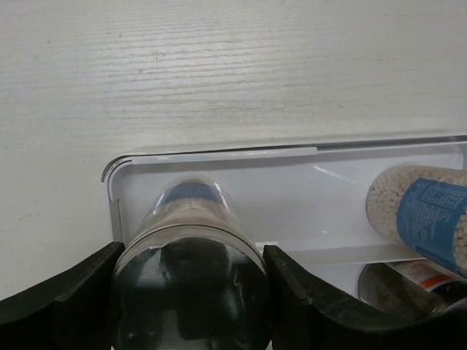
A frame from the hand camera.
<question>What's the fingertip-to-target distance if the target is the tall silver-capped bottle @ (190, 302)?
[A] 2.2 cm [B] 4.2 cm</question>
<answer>B</answer>
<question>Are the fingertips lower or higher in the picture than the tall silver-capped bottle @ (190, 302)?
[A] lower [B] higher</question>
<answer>B</answer>
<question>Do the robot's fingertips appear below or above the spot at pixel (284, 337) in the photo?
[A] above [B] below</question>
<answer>A</answer>
